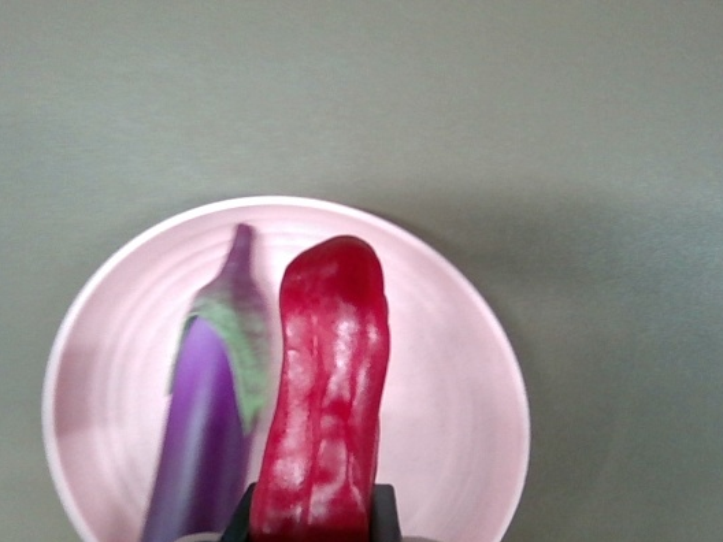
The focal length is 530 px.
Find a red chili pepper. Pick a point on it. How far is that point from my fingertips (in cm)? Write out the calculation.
Where the fingertips would meet: at (318, 535), depth ≈ 16.4 cm
Red chili pepper: at (321, 409), depth ≈ 11.9 cm
Forward = object depth − fingertip depth = 11.9 − 16.4 = -4.5 cm
Right of the fingertips ≈ 0.3 cm
Down from the fingertips ≈ -4.5 cm
Distance = √(forward² + right² + down²) = √((-4.5)² + 0.3² + (-4.5)²) = 6.4 cm
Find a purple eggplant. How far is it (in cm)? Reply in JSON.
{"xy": [206, 437], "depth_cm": 20.3}
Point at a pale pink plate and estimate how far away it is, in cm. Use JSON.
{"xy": [456, 409], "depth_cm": 23.0}
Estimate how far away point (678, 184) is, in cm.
21.2
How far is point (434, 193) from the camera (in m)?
0.219
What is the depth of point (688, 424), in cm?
23.3
